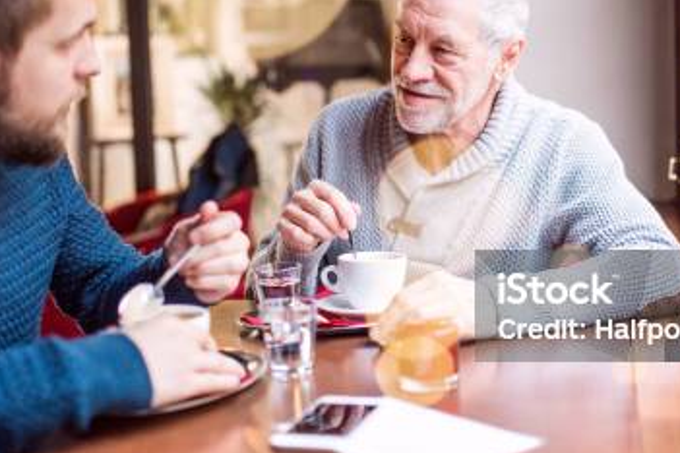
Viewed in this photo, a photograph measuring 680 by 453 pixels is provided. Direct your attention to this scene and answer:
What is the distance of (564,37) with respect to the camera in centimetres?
299

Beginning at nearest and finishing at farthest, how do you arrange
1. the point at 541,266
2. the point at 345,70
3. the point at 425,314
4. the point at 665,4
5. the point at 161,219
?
the point at 425,314
the point at 541,266
the point at 665,4
the point at 161,219
the point at 345,70

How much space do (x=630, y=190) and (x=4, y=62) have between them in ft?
3.33

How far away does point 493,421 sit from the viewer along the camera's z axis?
99 cm

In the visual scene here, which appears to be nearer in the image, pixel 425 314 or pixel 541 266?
pixel 425 314

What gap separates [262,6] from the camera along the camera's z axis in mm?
5880

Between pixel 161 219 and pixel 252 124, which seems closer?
pixel 161 219

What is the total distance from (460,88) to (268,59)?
4141 millimetres

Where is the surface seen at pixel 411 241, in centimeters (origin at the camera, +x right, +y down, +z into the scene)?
(13, 3, 176)

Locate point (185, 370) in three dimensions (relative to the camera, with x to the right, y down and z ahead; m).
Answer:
(-0.15, 0.14, 1.01)

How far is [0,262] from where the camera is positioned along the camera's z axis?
3.92ft

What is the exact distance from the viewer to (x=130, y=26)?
3963mm

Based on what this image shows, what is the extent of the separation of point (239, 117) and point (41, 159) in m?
4.47

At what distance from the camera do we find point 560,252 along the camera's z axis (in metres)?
1.64

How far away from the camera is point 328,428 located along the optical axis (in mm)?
960

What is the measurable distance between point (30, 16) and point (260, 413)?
19.5 inches

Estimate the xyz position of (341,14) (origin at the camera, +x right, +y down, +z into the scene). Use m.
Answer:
(0.01, -1.16, 5.39)

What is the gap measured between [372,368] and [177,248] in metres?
0.33

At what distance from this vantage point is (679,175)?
288 cm

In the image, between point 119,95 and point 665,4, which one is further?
point 119,95

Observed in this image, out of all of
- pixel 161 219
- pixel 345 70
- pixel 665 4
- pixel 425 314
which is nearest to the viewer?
pixel 425 314

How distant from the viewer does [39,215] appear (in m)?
1.29

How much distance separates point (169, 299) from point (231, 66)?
4.58 metres
